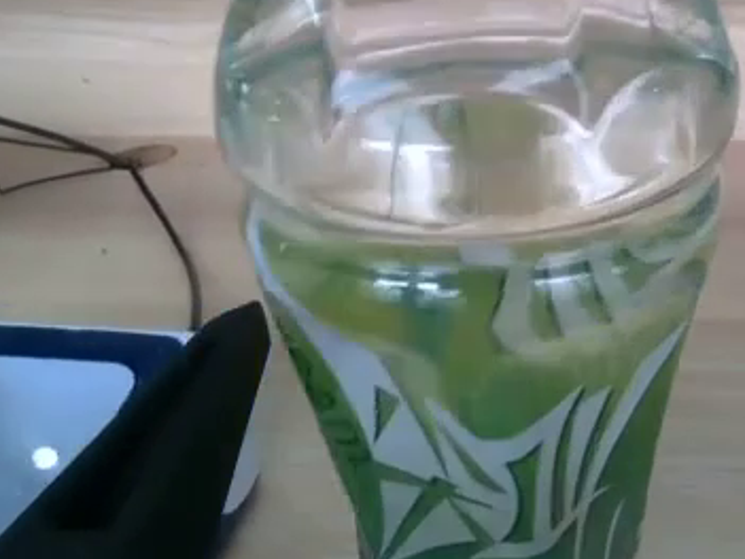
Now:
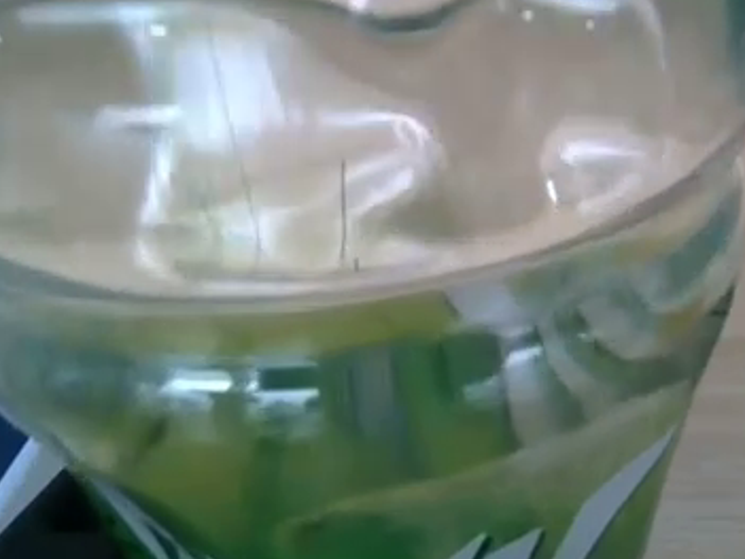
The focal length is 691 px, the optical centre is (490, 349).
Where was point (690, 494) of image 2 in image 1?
[708, 449]
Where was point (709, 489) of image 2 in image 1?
[725, 446]
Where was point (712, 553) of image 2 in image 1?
[723, 496]
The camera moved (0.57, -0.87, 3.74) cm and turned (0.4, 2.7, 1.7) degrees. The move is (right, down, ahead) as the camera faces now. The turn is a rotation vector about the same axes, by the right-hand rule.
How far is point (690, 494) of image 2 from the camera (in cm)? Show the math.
Match in image 1: (708, 449)
Lens distortion: small
Without the rotation = (708, 449) rotated by (-0.4, -2.7, -1.7) degrees = (676, 447)
Parallax in y = 447 - 494 = -47 px
Pixels from centre = 447 - 349 = 98 px
Depth = (focal length * move down - pixels from centre * move ahead) / parallax = (691 * (-0.87) - 98 * 3.74) / (-47) = (-601.17 - 366.52) / (-47) = -967.69 / (-47) = 20.6 cm
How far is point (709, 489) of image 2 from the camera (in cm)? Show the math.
Match in image 1: (725, 446)
Lens distortion: small
Without the rotation = (725, 446) rotated by (-0.4, -2.7, -1.7) degrees = (692, 443)
Parallax in y = 443 - 489 = -46 px
Pixels from centre = 443 - 349 = 94 px
Depth = (focal length * move down - pixels from centre * move ahead) / parallax = (691 * (-0.87) - 94 * 3.74) / (-46) = (-601.17 - 351.56) / (-46) = -952.73 / (-46) = 20.7 cm
